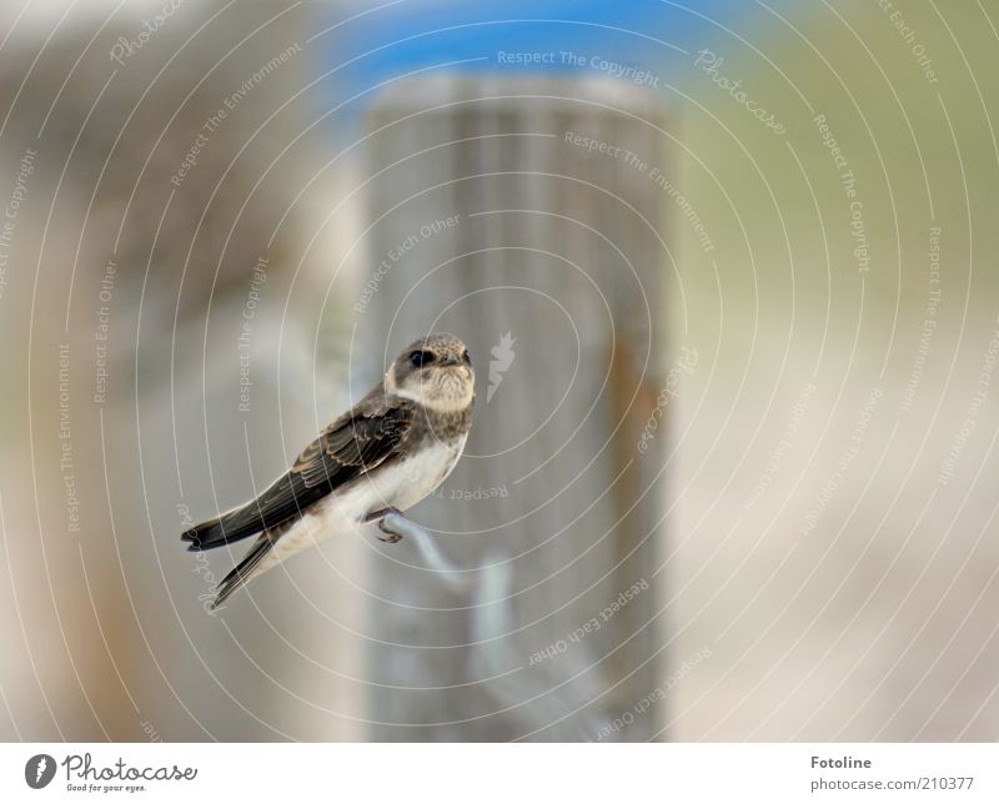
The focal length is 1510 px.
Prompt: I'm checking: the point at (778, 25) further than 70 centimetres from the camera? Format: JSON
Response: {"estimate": false}

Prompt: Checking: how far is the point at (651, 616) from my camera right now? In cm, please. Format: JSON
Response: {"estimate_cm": 51.5}

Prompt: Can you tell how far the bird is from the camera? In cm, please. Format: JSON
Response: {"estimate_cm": 49.2}

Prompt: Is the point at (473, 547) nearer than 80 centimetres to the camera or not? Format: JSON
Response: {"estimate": true}

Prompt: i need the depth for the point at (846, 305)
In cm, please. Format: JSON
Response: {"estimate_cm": 52.5}

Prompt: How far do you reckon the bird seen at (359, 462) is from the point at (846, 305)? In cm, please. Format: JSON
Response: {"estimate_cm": 17.8}

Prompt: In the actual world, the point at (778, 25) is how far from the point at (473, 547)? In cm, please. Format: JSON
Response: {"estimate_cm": 21.0}

